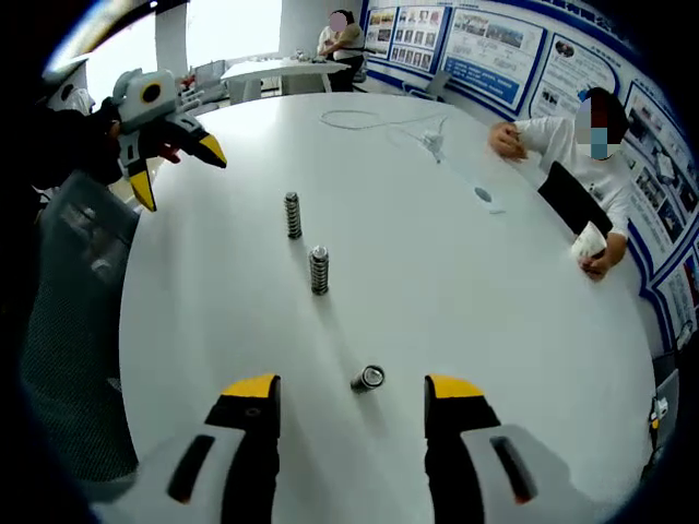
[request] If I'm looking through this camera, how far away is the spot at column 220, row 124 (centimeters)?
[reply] approx. 45.4cm
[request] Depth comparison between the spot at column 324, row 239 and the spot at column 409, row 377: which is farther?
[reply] the spot at column 324, row 239
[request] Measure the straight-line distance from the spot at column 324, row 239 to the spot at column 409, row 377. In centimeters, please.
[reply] approx. 17.0cm
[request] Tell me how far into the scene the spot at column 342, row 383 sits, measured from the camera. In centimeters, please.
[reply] approx. 17.4cm
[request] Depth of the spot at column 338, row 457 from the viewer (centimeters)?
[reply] approx. 13.7cm
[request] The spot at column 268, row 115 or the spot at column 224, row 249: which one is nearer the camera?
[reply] the spot at column 224, row 249
